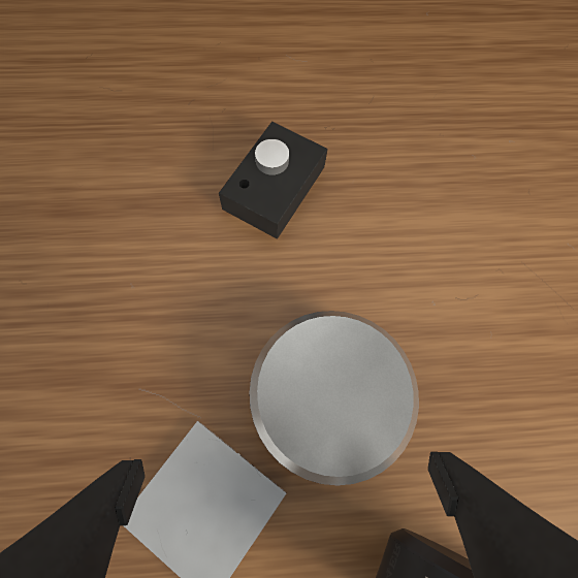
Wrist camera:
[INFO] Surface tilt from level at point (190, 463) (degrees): 0°
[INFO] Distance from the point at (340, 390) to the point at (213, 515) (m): 0.090 metres
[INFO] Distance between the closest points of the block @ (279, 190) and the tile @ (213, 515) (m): 0.120 metres
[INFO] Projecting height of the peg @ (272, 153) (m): 0.008 metres
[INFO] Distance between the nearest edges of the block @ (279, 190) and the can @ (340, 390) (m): 0.061 metres
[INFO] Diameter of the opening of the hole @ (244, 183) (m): 0.006 metres
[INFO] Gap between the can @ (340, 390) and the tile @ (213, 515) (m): 0.010 metres
